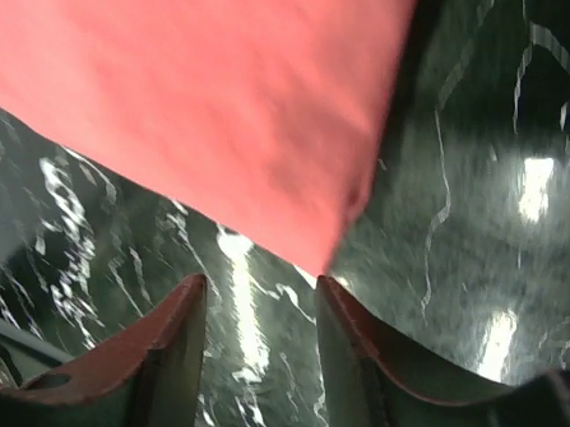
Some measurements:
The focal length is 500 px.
**Question:** Measure the sideways offset of the fabric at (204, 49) from the jaws.
**Answer:** left by 18 mm

**Question:** Advance the TCP 37 mm along its approach direction: would it remain short of the fabric?
**Answer:** yep

